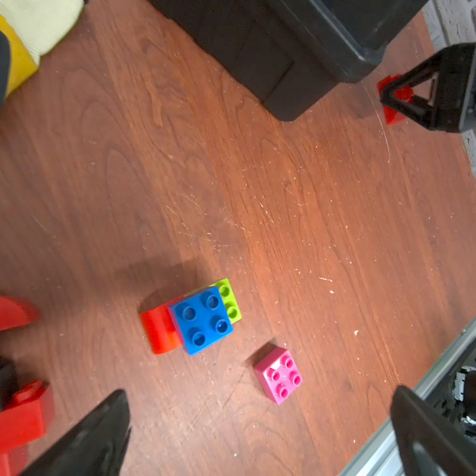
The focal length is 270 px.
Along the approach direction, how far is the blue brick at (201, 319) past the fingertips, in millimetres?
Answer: 70 millimetres
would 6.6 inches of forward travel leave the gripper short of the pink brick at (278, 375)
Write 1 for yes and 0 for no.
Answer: 0
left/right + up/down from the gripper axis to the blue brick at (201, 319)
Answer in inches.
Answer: 1.5 inches left, then 1.2 inches down
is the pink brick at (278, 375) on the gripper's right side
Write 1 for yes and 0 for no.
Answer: 1
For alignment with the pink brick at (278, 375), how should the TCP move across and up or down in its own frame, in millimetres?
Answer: 14 millimetres right, then 113 millimetres down
